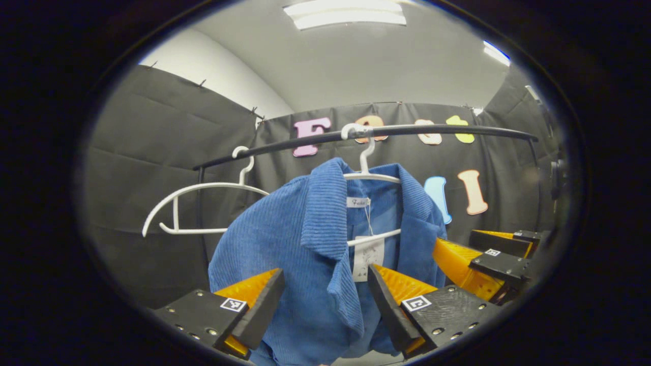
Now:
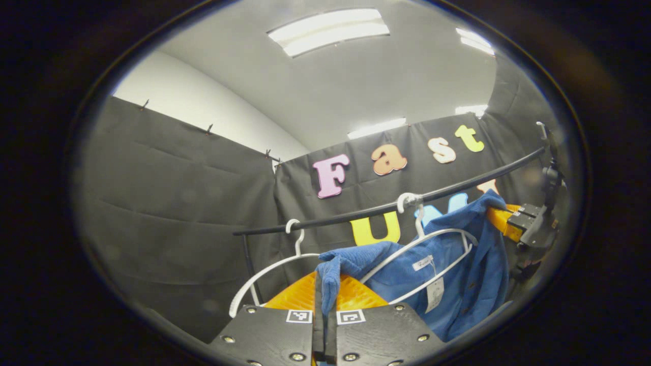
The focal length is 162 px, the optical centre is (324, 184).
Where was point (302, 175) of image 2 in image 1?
[283, 132]
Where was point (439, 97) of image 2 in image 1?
[442, 90]
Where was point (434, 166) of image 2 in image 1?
[416, 145]
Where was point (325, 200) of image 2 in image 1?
[300, 158]
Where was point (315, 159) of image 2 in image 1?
[297, 119]
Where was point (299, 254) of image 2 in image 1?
[242, 184]
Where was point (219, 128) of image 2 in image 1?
[212, 84]
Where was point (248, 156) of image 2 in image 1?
[234, 110]
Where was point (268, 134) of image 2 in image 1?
[260, 95]
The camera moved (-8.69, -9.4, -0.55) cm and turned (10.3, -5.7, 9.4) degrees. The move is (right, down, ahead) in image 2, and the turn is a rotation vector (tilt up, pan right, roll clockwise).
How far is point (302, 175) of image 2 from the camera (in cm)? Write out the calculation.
Same point in image 1: (283, 132)
Lens distortion: too large to triangulate
Depth by eye ≈ 125.0 cm
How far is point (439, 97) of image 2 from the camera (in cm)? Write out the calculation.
Same point in image 1: (442, 90)
Lens distortion: too large to triangulate
Depth by eye ≈ 173.3 cm
